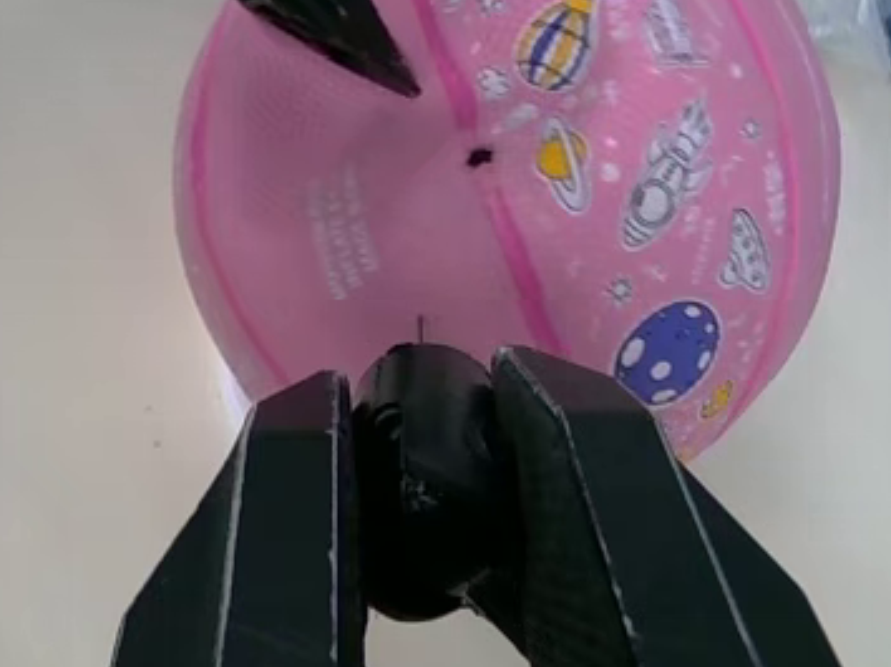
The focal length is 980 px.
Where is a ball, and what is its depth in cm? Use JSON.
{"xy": [602, 190], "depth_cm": 19.4}
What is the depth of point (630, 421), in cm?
7.7
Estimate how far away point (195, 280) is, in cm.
23.5
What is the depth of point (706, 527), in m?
0.07
